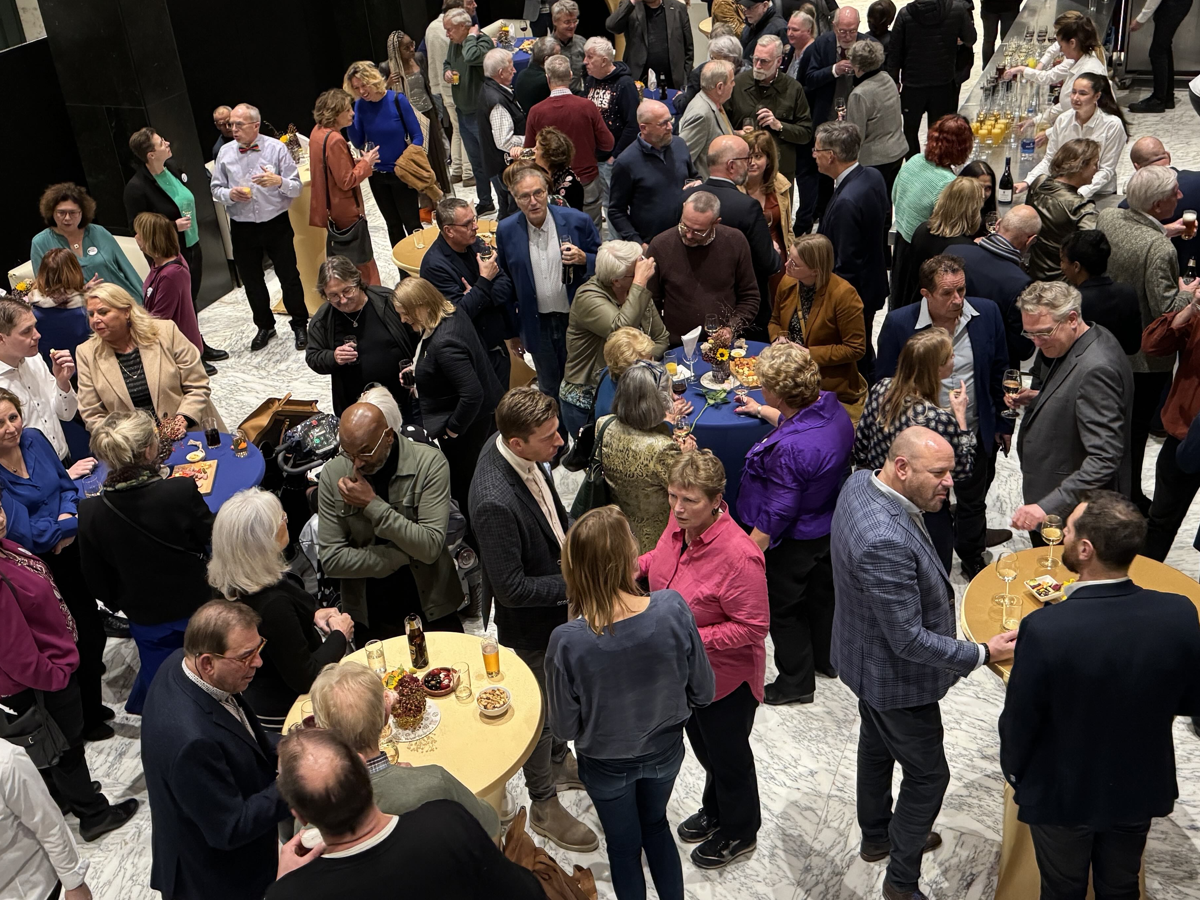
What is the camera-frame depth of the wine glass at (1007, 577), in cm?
431.2
